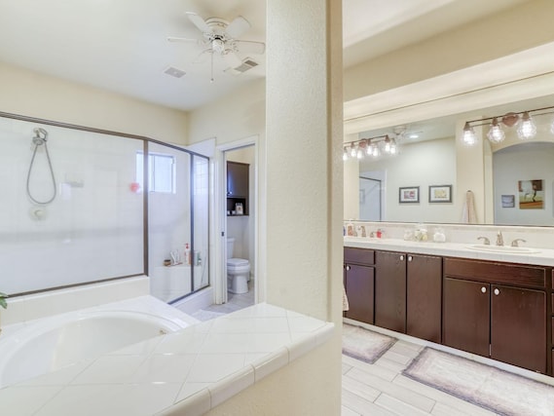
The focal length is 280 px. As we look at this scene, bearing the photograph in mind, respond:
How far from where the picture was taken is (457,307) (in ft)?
7.61

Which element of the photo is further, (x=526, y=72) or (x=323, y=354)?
(x=526, y=72)

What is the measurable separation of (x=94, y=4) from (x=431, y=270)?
3.36 metres

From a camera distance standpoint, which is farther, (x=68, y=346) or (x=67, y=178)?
(x=67, y=178)

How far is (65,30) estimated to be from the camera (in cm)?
237

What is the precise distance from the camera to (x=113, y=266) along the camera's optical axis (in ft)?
9.87

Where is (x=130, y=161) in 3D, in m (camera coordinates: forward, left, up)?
(3.29, 1.68, 0.54)

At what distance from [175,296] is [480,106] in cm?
389

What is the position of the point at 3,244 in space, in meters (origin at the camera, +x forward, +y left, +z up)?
(2.71, 2.59, -0.34)

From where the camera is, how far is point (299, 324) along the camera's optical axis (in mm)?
958

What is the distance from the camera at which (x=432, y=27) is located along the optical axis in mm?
2165

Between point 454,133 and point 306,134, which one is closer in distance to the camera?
point 306,134

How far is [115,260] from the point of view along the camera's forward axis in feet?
10.1

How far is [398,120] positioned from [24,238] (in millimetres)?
4029

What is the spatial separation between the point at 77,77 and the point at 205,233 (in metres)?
2.32

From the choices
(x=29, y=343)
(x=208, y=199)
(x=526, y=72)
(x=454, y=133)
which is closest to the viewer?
(x=29, y=343)

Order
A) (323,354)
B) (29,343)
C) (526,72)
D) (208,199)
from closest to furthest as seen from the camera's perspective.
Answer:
(323,354)
(29,343)
(526,72)
(208,199)

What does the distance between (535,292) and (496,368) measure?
66 centimetres

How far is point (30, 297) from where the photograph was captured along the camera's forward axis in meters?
2.15

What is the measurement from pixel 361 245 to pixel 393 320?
754 millimetres

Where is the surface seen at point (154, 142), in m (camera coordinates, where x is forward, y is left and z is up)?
(3.39, 1.46, 0.78)

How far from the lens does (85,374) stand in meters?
0.67

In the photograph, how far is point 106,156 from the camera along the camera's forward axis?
127 inches
